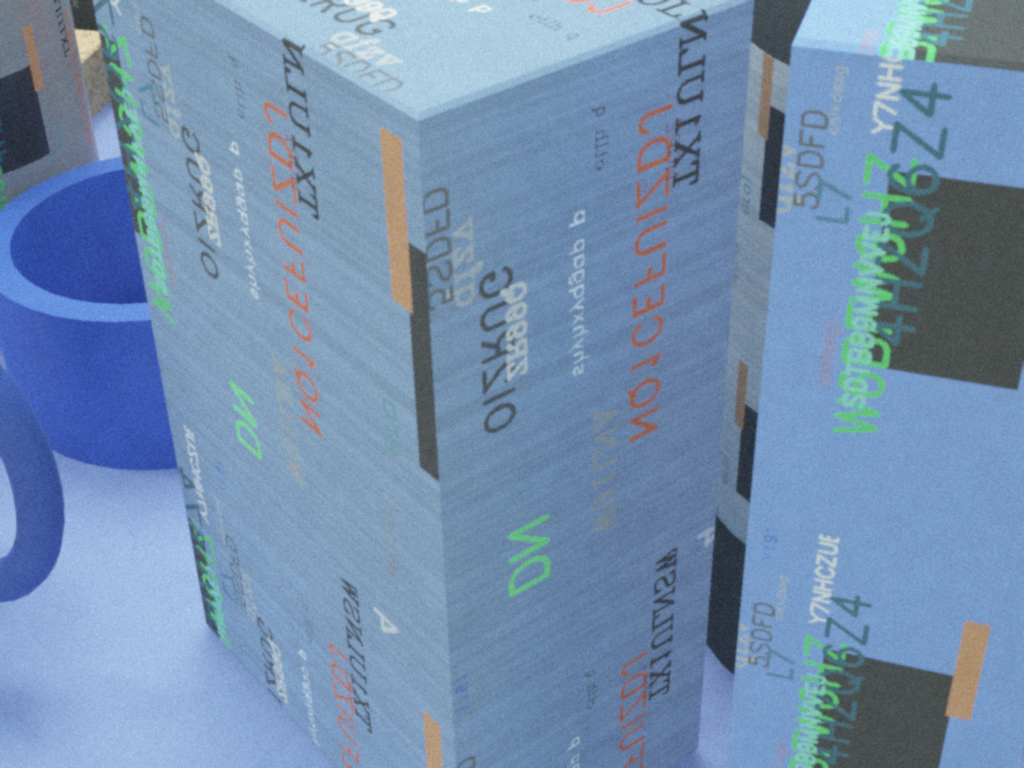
Q1. Need the camera-distance difference: the point at x=106, y=97 minus the point at x=840, y=644.
A: 191 millimeters
B: 365 millimeters
A1. B

Q2. Give me the depth of the point at x=911, y=567.
A: 228 millimeters
B: 466 millimeters
C: 951 millimeters
A2. A

Q3. Let me know how far beyond the point at x=595, y=241 the point at x=730, y=330 sits along the viewing direction.
A: 36 millimeters
B: 72 millimeters
C: 141 millimeters
D: 19 millimeters
A3. B

Q4. depth from camera for the point at x=829, y=621
A: 116 millimeters
B: 81 millimeters
C: 239 millimeters
D: 167 millimeters
A4. C

Q5. Q: distance between the point at x=106, y=97 and the point at x=730, y=683?
A: 365 millimeters
B: 747 millimeters
A5. A

